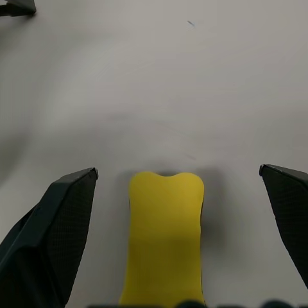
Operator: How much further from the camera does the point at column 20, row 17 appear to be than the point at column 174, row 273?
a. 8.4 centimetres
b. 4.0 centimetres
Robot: a.
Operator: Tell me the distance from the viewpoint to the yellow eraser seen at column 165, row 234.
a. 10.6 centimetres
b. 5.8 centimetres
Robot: a.
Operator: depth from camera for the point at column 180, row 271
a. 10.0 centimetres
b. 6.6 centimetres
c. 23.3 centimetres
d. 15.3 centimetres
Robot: a.
